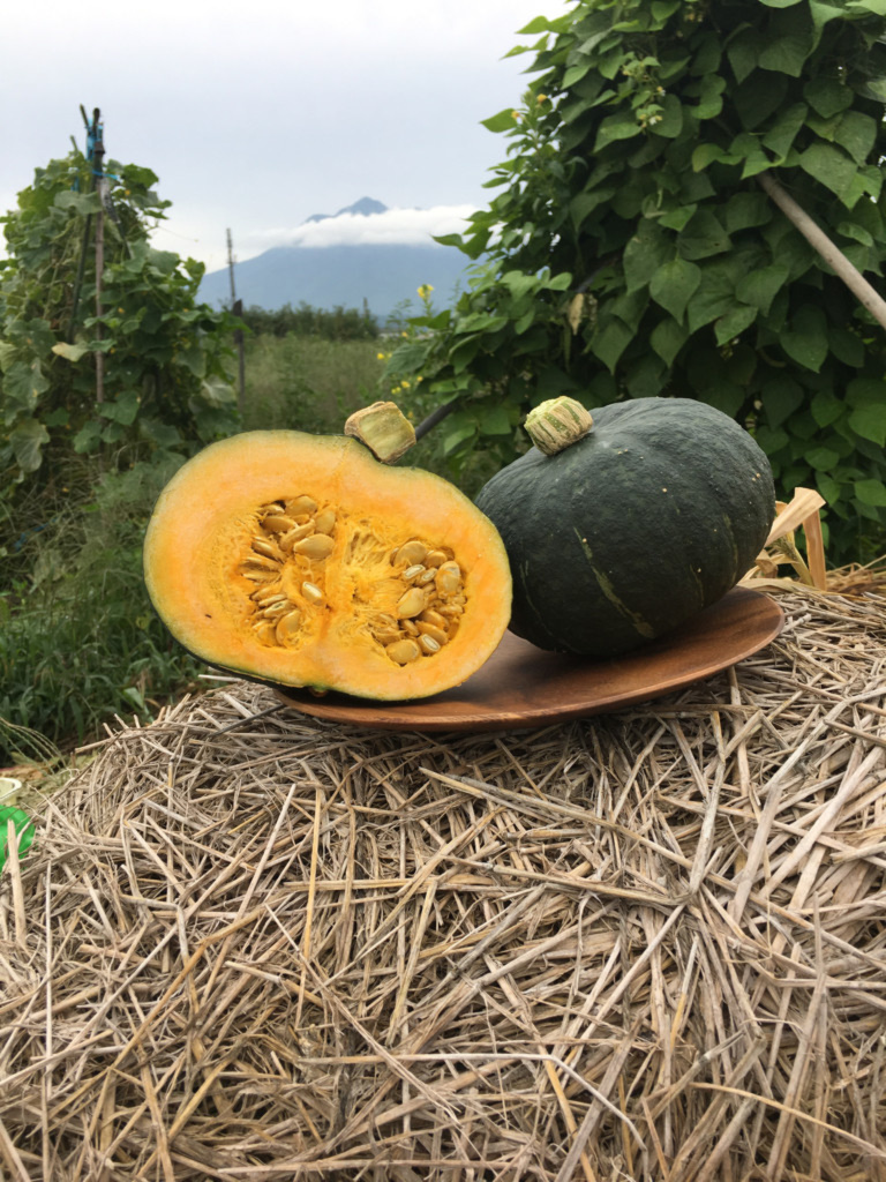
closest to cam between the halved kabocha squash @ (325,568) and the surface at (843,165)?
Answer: The closer one is the halved kabocha squash @ (325,568).
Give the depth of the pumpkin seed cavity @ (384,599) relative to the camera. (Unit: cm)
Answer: That's 60.6 cm.
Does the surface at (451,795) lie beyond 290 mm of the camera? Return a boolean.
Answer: true
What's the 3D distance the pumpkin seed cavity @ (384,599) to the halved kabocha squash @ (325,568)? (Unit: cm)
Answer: About 3.5 cm apart.
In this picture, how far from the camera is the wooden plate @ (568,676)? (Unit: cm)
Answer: Somewhere near 63.5 cm.
